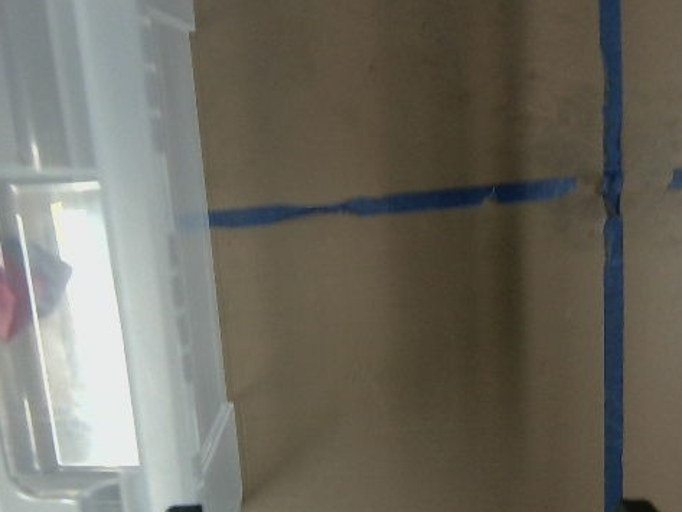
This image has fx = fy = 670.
1. If I'm looking through this camera, how far away is point (x=199, y=351)? [centimeters] Roughly is fine. Just the number.
35
2. Distance of point (x=326, y=316) from the lens? [centimeters] Roughly is fine. Just the number.
35
3. Tell me how far into the scene point (x=423, y=443) sits, measured from the camera. [centimeters] Roughly is fine. Just the number.
37
4. Point (x=603, y=199) closer than 17 cm to the lens?
No.
5. What is the depth value of point (x=607, y=391)? [centimeters] Roughly is fine. Just the number.
35
6. Please tell me the depth of point (x=548, y=283) as seen from the camera. [centimeters] Roughly is fine. Just the number.
34
7. What is the true 3D distance from point (x=326, y=316) to point (x=199, y=351)? [centimeters] Roughly is fine. Just the number.
7
